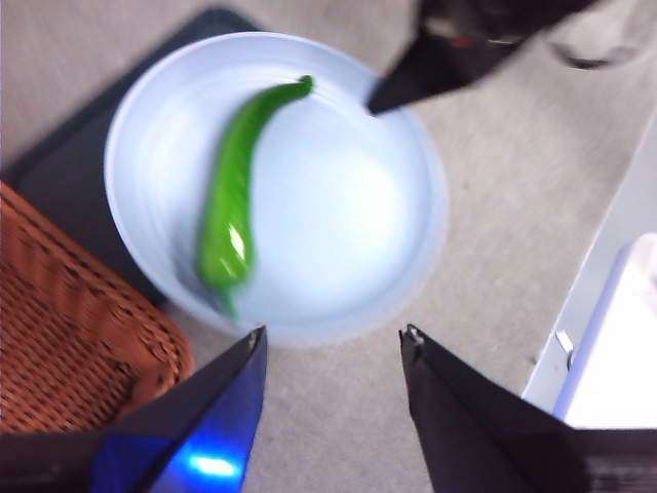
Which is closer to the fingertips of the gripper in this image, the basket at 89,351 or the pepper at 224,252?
The pepper.

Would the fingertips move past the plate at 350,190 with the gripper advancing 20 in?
Yes.

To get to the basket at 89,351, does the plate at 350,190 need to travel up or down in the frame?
Down.

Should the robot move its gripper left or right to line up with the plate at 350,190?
Right.

